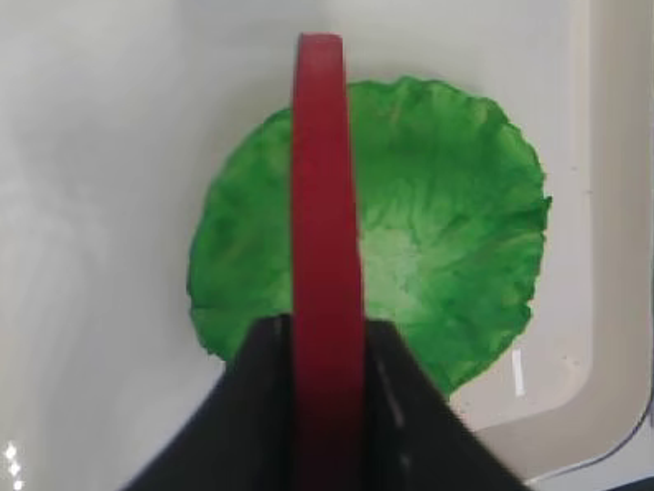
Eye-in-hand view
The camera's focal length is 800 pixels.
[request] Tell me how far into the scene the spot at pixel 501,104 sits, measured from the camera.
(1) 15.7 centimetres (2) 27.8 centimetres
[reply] (2) 27.8 centimetres
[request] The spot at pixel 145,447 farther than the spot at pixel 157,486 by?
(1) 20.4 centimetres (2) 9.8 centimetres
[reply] (1) 20.4 centimetres
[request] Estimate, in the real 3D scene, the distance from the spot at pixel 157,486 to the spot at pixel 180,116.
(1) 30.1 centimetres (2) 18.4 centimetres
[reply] (2) 18.4 centimetres
